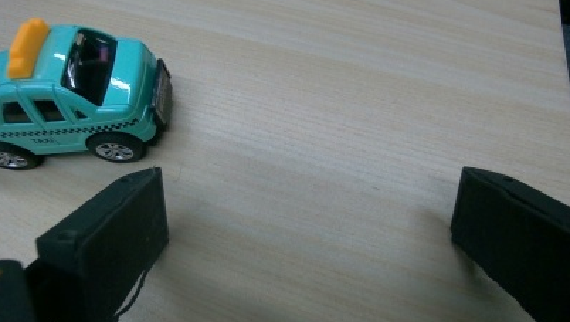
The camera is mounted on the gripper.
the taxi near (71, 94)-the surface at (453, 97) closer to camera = taxi near (71, 94)
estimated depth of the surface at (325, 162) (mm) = 110
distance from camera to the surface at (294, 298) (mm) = 89
